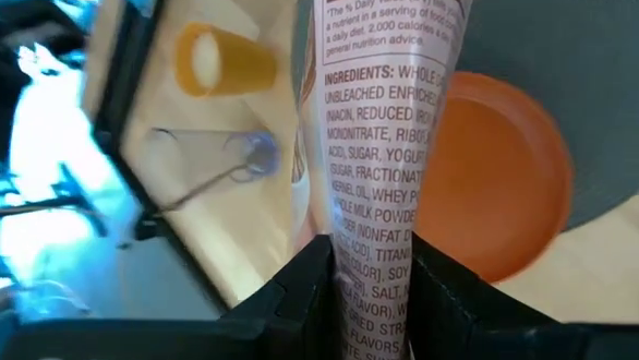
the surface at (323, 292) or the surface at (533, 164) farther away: The surface at (533, 164).
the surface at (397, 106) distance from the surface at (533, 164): 0.277 m.
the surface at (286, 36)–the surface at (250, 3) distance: 0.077 m.
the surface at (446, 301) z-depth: 0.067 m.
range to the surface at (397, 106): 0.073 m.
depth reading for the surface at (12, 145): 0.258 m.
